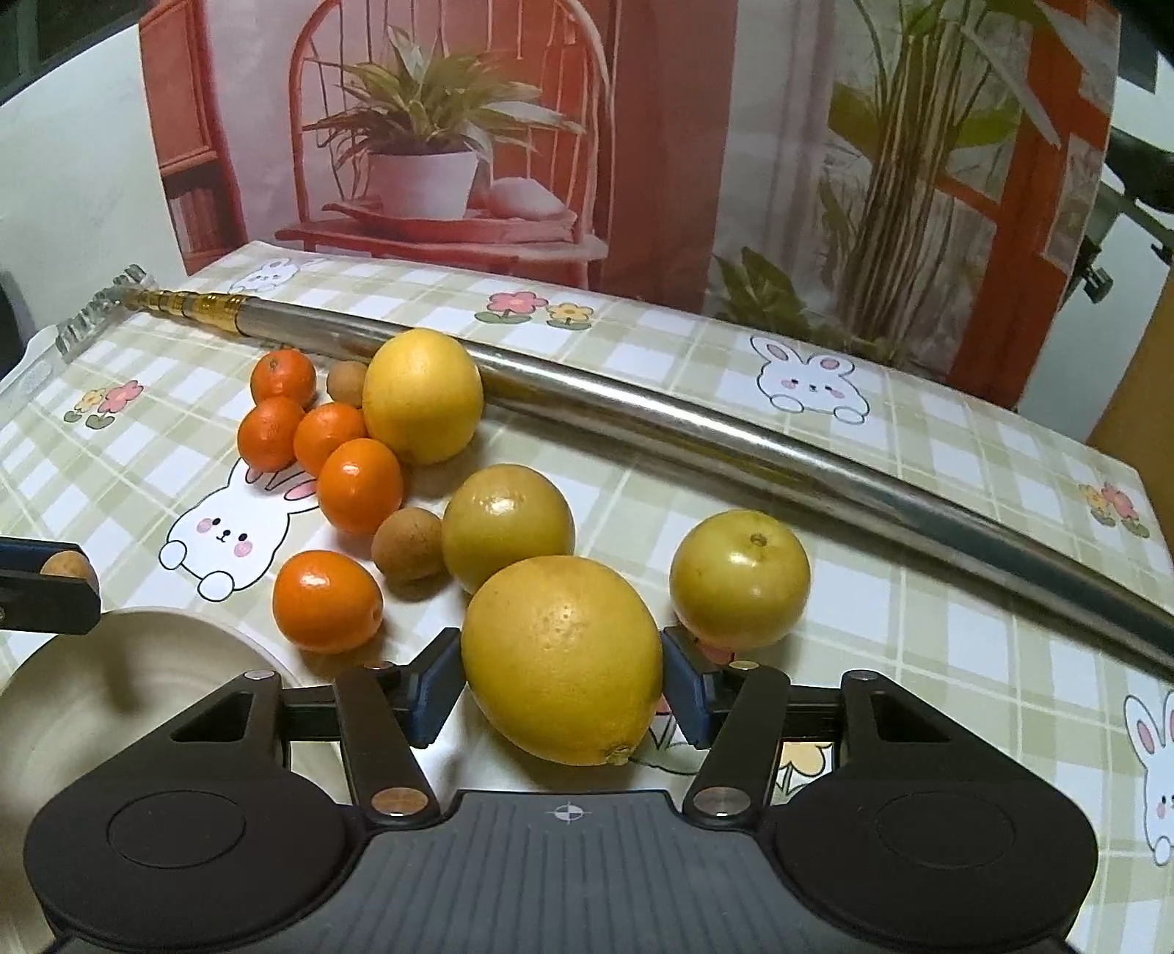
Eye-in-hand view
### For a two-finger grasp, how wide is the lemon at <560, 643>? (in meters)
roughly 0.047 meters

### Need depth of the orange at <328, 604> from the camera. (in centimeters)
Depth: 17.4 centimeters.

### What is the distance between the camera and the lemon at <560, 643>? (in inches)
Estimated at 4.6 inches.

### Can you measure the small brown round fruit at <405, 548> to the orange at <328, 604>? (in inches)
Roughly 1.5 inches.

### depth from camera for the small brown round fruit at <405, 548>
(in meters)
About 0.201 meters from the camera.

